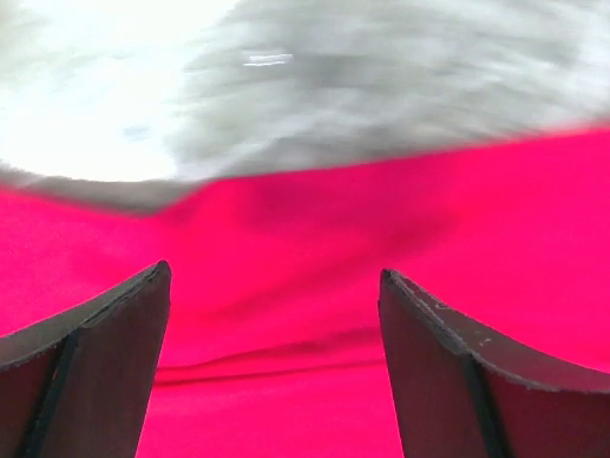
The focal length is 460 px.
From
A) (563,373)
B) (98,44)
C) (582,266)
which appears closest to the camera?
(563,373)

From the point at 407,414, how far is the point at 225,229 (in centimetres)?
12.7

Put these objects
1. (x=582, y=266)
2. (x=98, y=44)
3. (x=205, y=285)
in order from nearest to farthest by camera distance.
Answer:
(x=98, y=44)
(x=205, y=285)
(x=582, y=266)

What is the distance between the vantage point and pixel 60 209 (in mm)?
203

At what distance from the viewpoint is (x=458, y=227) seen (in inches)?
8.98

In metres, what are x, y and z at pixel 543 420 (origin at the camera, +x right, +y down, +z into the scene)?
(0.027, 0.022, 0.053)

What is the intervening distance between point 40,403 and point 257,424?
200 mm

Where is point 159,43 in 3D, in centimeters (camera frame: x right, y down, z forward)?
(-5.9, -7.6, 18.4)

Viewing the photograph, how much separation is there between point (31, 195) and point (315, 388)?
0.555 feet

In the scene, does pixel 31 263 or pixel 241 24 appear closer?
pixel 241 24

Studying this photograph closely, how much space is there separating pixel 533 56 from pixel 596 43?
2.9 centimetres

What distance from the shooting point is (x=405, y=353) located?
0.117m

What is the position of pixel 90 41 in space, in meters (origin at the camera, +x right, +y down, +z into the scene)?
(-0.086, -0.075, 0.181)

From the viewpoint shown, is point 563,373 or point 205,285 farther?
point 205,285

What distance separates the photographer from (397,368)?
0.126 metres

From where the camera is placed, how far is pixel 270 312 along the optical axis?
0.230m

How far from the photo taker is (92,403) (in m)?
0.093

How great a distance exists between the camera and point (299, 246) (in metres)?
0.221

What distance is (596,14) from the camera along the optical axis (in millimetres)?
201

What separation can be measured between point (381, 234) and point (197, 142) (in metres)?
0.097

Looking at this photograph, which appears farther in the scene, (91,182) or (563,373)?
(91,182)

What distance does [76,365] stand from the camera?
0.281 feet

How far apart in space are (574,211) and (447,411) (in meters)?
0.186
